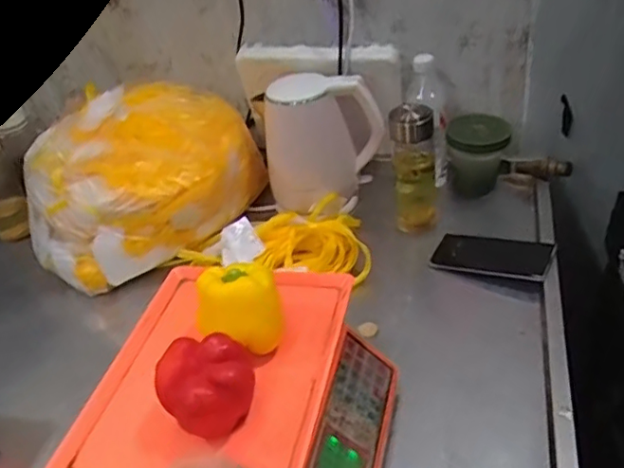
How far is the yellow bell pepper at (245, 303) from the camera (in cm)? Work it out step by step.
Edges: (256, 262), (256, 354)
Real span ≈ 9.6 cm
Span in the image = 354 - 262 = 92 px
Focal length ≈ 600 px
Depth = focal length * real span / span in the image = 600 * 9.6 / 92 = 62.6 cm
